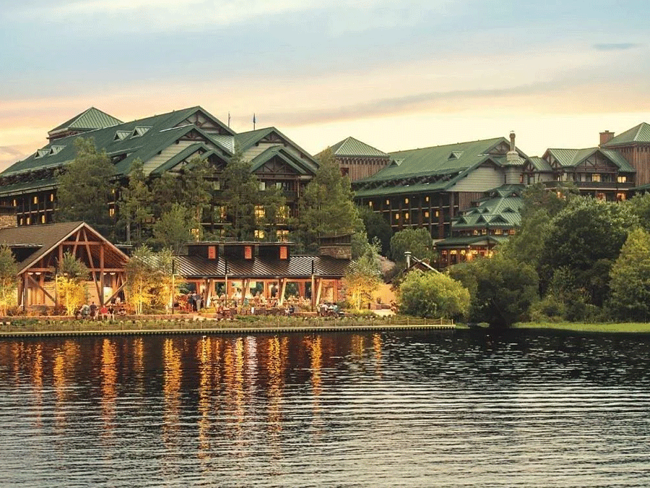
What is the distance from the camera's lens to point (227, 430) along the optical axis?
165ft

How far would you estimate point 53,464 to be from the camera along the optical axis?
139 ft

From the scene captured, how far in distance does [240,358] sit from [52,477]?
39.3 m

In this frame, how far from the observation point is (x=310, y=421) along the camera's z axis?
52.6 m

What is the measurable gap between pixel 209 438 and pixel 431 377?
2314 cm

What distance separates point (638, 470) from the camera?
140 ft

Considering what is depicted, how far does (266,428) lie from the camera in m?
50.6

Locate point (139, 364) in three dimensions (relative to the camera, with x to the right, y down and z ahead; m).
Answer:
(-10.31, 6.67, 74.45)

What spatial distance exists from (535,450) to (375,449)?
546 centimetres

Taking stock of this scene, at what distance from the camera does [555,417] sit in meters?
53.9

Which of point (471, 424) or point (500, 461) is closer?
point (500, 461)

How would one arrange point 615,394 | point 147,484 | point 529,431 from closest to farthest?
point 147,484, point 529,431, point 615,394

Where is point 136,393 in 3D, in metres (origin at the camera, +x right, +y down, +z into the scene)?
(-8.56, 6.78, 60.65)

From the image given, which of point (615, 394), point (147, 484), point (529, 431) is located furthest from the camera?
point (615, 394)

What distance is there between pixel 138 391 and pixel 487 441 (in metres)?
19.9

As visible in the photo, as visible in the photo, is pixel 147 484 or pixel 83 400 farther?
pixel 83 400

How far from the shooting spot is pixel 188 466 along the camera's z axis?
139ft

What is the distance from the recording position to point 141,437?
48.0 metres

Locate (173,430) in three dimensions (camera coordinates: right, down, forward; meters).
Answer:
(-5.62, 6.92, 49.72)

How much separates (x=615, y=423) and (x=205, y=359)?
3146 centimetres

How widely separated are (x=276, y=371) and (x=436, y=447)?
25868 millimetres

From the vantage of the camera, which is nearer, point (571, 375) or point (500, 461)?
point (500, 461)

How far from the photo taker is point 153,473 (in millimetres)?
41348
